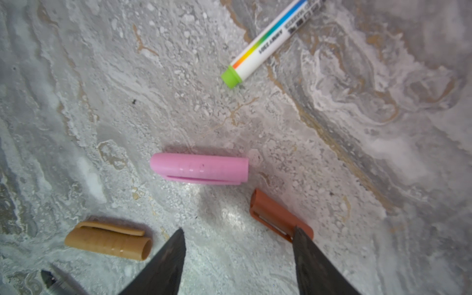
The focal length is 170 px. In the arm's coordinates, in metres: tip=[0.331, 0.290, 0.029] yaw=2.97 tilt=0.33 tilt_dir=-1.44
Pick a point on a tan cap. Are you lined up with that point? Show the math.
Tan cap: at (110, 242)
Where the gripper would land: (238, 221)
Offset right in the picture ≈ -0.086 m
Offset up in the picture ≈ -0.015 m
Picture right, in the arm's axes = (cos(yaw), sin(yaw)) = (cos(2.97), sin(2.97)) = (-0.985, 0.171)
Picture up, in the arm's axes = (-sin(yaw), cos(yaw)) = (-0.171, -0.985)
Move = offset right · picture right + offset up · picture up = -0.086 · (-0.985, 0.171) + (-0.015) · (-0.171, -0.985) = (0.087, 0.000) m
Goal = tip + move = (0.331, 0.290) + (0.087, 0.000) = (0.418, 0.290) m
Distance to move = √(0.087² + 0.000²) = 0.087 m
Lined up (within 0.02 m)? 0.087 ≥ 0.02, so no
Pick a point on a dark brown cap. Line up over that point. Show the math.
Dark brown cap: at (275, 216)
Where the gripper would land: (238, 221)
Offset right in the picture ≈ 0.024 m
Offset up in the picture ≈ 0.009 m
Picture right, in the arm's axes = (cos(yaw), sin(yaw)) = (cos(2.97), sin(2.97)) = (-0.985, 0.171)
Picture up, in the arm's axes = (-sin(yaw), cos(yaw)) = (-0.171, -0.985)
Move = offset right · picture right + offset up · picture up = 0.024 · (-0.985, 0.171) + 0.009 · (-0.171, -0.985) = (-0.025, -0.005) m
Goal = tip + move = (0.331, 0.290) + (-0.025, -0.005) = (0.306, 0.285) m
Distance to move = √((-0.025)² + (-0.005)²) = 0.025 m
Lined up before the move (within 0.02 m)? 0.025 ≥ 0.02, so no
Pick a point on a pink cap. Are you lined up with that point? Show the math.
Pink cap: at (202, 169)
Where the gripper would land: (238, 221)
Offset right in the picture ≈ -0.019 m
Offset up in the picture ≈ 0.036 m
Picture right, in the arm's axes = (cos(yaw), sin(yaw)) = (cos(2.97), sin(2.97)) = (-0.985, 0.171)
Picture up, in the arm's axes = (-sin(yaw), cos(yaw)) = (-0.171, -0.985)
Move = offset right · picture right + offset up · picture up = -0.019 · (-0.985, 0.171) + 0.036 · (-0.171, -0.985) = (0.013, -0.039) m
Goal = tip + move = (0.331, 0.290) + (0.013, -0.039) = (0.344, 0.251) m
Distance to move = √(0.013² + (-0.039)²) = 0.041 m
Lined up (within 0.02 m)? 0.041 ≥ 0.02, so no
